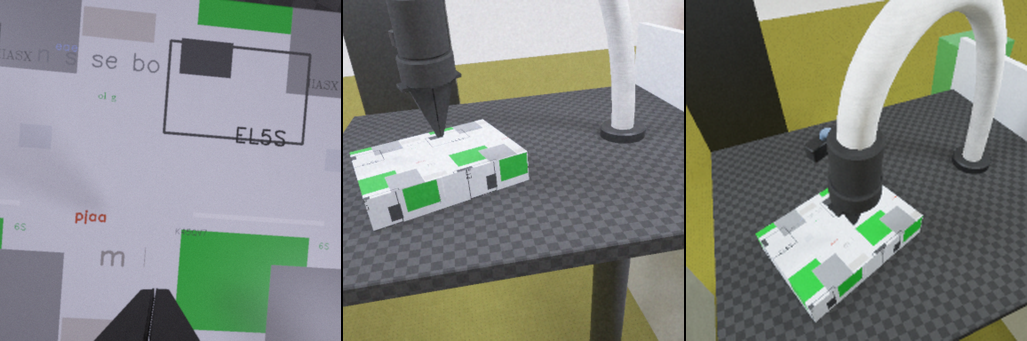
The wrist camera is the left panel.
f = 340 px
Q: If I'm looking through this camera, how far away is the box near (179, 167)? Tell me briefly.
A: From the viewpoint of this photo, the box near (179, 167) is 17.2 centimetres away.
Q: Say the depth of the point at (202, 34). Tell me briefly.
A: The point at (202, 34) has a depth from the camera of 17.0 centimetres.
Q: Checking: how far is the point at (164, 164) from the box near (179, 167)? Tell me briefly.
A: Measured in 3D, the distance from the point at (164, 164) to the box near (179, 167) is 0.8 centimetres.
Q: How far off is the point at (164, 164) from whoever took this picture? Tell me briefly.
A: Relative to the camera, the point at (164, 164) sits at a depth of 17.2 centimetres.
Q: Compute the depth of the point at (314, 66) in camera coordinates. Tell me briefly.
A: Measured from the camera, the point at (314, 66) is 17.2 centimetres away.
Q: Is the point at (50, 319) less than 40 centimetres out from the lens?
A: Yes
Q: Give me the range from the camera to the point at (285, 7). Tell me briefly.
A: The point at (285, 7) appears at a camera distance of 17.1 centimetres.
